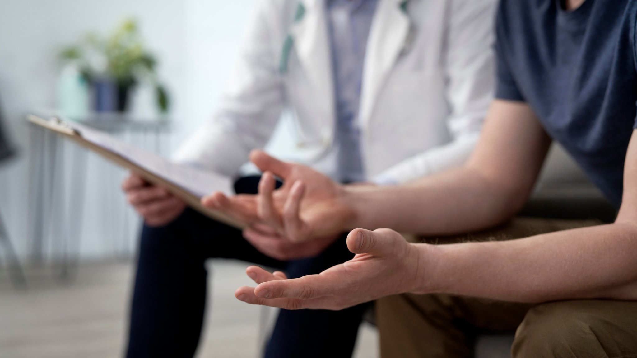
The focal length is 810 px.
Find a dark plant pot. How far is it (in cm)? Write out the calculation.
Position in the image: (111, 95)
Endpoints: (95, 96), (129, 93)
Size in the image = √((129 - 95)² + (96 - 93)²) = 34 px
Real size ≈ 11.8 cm
Distance from the camera = focal length × real size / size in the image = 810 × 11.8 / 34 = 281.1 cm
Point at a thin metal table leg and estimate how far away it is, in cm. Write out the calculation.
Position in the image: (36, 194)
Endpoints: (36, 128), (36, 263)
Size in the image = 263 - 128 = 135 px
Real size ≈ 46.0 cm
Distance from the camera = focal length × real size / size in the image = 810 × 46.0 / 135 = 276.0 cm
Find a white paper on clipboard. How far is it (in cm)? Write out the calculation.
Position in the image: (159, 164)
Endpoints: (65, 122), (233, 194)
Size in the image = √((233 - 65)² + (194 - 122)²) = 183 px
Real size ≈ 21.6 cm
Distance from the camera = focal length × real size / size in the image = 810 × 21.6 / 183 = 95.6 cm
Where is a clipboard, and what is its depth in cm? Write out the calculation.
Position in the image: (134, 168)
Endpoints: (29, 115), (243, 227)
Size in the image = √((243 - 29)² + (227 - 115)²) = 242 px
Real size ≈ 27.4 cm
Distance from the camera = focal length × real size / size in the image = 810 × 27.4 / 242 = 91.7 cm
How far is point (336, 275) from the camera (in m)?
0.661
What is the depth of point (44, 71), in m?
2.788
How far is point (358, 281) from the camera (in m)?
0.666
